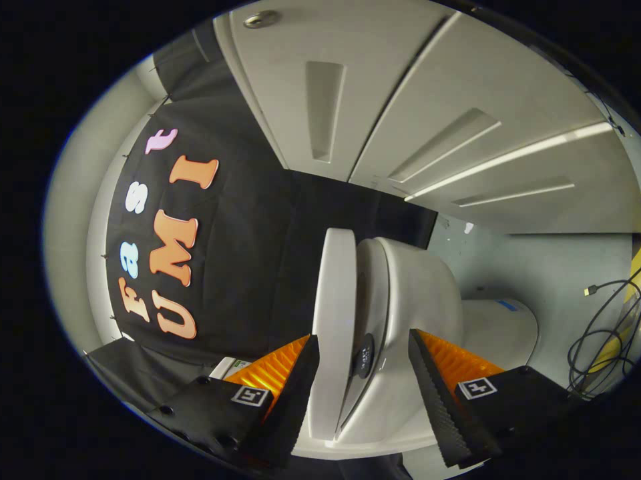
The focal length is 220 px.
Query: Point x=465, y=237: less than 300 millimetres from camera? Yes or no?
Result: No.
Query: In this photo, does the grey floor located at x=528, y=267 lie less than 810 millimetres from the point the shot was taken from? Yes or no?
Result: Yes.
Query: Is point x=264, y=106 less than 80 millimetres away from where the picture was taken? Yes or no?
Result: No.
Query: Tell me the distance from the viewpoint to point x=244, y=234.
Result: Approx. 1022 millimetres.
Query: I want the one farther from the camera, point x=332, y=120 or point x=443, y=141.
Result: Point x=332, y=120.
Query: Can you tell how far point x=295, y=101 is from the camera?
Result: Approx. 169 millimetres.
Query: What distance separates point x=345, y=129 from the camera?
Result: Approx. 206 millimetres.
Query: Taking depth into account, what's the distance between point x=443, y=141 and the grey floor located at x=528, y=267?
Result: Approx. 435 millimetres.
